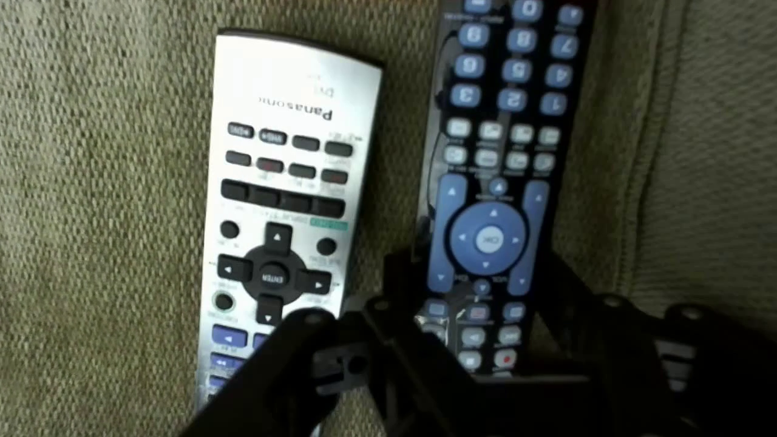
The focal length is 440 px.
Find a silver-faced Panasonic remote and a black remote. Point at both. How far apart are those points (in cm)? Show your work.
Silver-faced Panasonic remote: pixel (285, 182), depth ≈ 14.8 cm
Black remote: pixel (489, 243), depth ≈ 14.3 cm
Difference in the image plane ≈ 7.0 cm
Depth difference = 14.8 - 14.3 = 0.5 cm
Total distance = √(difference in the image plane² + depth difference²) = √(7.0² + 0.5²) = 7.0 cm
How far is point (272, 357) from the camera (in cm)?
10.1
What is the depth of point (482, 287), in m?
0.148
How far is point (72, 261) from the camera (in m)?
0.173
